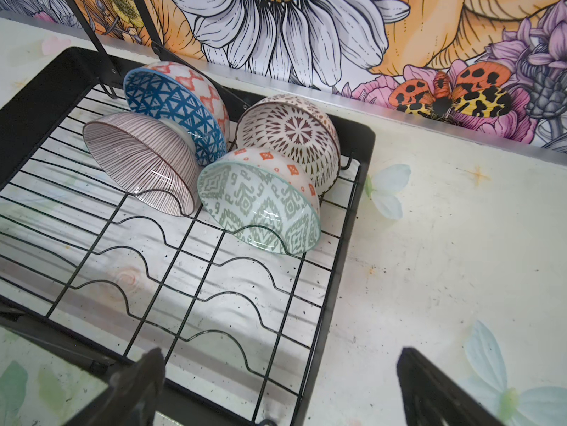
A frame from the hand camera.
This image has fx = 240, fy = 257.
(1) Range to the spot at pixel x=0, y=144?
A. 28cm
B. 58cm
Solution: A
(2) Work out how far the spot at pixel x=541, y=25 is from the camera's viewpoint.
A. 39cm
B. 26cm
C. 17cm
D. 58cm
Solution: B
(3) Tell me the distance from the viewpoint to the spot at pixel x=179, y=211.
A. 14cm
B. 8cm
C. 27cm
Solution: C
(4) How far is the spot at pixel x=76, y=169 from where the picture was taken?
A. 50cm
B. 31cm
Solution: B
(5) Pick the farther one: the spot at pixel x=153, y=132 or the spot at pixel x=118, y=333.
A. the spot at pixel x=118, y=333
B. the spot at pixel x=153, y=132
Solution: A
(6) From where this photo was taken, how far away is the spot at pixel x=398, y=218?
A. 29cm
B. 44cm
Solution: A
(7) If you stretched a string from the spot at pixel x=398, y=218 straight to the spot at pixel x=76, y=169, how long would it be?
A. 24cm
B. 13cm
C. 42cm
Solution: C
